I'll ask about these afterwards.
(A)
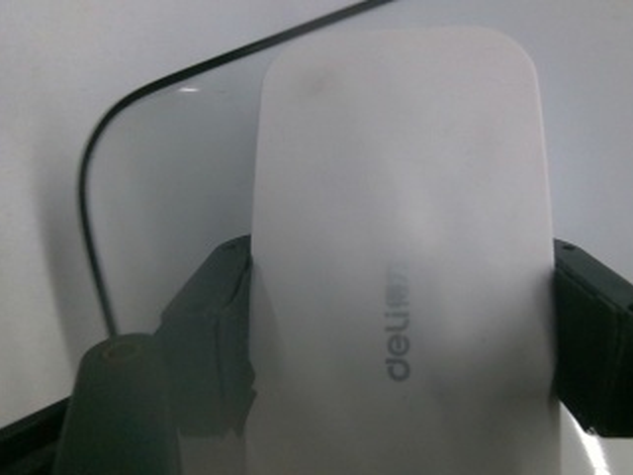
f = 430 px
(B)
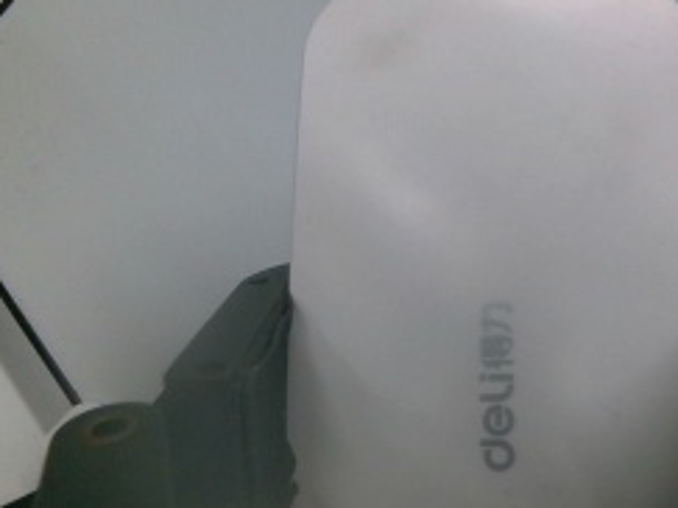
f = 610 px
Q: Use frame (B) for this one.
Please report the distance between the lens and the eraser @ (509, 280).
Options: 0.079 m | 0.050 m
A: 0.079 m
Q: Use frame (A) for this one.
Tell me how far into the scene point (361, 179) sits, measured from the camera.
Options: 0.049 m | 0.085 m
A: 0.085 m
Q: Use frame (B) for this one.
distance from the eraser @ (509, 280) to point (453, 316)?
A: 0.009 m.
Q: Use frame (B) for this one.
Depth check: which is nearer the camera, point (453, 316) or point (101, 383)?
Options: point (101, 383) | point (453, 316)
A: point (453, 316)
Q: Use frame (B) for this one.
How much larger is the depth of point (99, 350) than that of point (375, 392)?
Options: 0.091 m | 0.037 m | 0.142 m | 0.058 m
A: 0.142 m
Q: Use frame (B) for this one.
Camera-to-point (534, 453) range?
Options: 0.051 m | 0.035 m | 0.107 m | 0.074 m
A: 0.074 m
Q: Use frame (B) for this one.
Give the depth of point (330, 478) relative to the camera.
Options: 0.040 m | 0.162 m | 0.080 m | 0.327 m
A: 0.080 m
